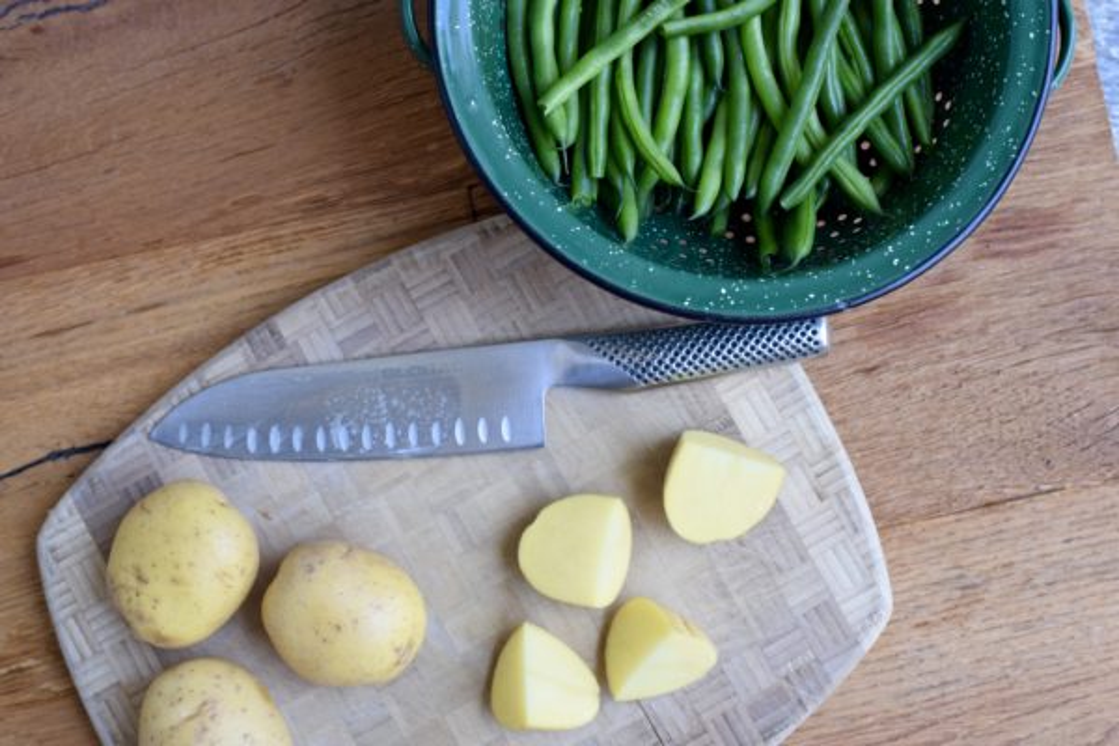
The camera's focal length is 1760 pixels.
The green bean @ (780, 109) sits 742 millimetres from the camera.
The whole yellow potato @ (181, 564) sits 759 millimetres from the camera.
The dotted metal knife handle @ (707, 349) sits 793 millimetres from the camera.
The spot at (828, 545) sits 810 millimetres from the camera.
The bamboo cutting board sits 810 millimetres from the camera.
